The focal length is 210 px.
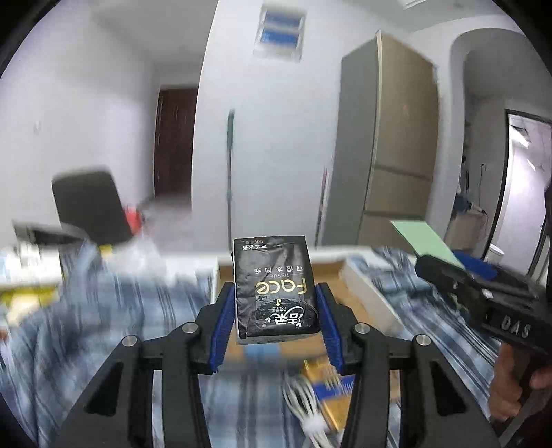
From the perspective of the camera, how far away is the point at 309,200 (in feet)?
4.868

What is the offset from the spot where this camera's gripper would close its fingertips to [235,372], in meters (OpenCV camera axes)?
(-0.044, 0.118, 0.063)

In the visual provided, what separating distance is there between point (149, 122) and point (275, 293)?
3.963 m

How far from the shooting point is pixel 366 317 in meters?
0.292

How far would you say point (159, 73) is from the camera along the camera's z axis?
8.438 ft

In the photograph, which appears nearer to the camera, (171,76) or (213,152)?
(213,152)

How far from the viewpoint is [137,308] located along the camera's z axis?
0.684ft

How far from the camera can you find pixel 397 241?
1.174 m

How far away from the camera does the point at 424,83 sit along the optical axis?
770 mm

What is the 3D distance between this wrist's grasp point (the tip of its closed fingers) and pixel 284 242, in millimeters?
29

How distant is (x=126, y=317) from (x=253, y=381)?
166 mm

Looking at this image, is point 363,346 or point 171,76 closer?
point 363,346

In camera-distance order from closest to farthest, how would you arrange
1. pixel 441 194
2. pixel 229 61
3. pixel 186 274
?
1. pixel 186 274
2. pixel 229 61
3. pixel 441 194

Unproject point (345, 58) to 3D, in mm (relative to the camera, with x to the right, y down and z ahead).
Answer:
(495, -1232, 1057)

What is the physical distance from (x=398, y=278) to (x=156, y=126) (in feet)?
13.784

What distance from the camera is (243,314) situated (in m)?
0.107

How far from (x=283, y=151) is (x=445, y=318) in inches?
50.21

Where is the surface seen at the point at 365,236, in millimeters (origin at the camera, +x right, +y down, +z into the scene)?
(503, 22, 1112)

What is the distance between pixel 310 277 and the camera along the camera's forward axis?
0.119 meters

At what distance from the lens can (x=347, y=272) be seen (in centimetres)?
37.1

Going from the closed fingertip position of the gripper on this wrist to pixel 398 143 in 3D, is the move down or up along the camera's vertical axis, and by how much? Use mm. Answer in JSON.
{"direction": "up", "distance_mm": 503}

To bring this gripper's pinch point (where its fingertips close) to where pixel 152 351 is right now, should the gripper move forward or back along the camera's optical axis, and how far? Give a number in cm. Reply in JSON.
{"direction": "back", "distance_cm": 6.7}

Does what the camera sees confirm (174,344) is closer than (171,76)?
Yes

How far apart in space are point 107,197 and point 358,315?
3.021 ft

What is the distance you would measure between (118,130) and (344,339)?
9.972 feet

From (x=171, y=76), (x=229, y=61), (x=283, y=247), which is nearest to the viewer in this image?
(x=283, y=247)

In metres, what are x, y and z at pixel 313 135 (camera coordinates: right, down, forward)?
(0.255, -0.654, 1.303)
